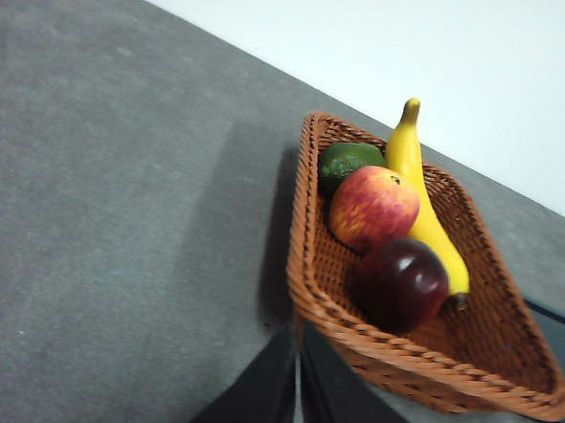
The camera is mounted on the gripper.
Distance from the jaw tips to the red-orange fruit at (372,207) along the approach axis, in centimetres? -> 22
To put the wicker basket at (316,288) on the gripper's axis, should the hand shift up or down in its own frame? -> down
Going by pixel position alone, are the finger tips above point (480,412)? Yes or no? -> yes
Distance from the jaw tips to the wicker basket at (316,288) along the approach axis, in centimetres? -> 10
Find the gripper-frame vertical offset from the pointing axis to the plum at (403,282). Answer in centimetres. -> down: 6
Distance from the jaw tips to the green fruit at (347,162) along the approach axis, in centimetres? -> 28
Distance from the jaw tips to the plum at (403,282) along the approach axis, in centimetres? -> 15
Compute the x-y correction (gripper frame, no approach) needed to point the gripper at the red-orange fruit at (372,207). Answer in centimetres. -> right: 6, down: 3
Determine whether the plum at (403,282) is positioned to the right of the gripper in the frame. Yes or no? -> yes
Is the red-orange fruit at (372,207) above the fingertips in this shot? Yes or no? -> yes
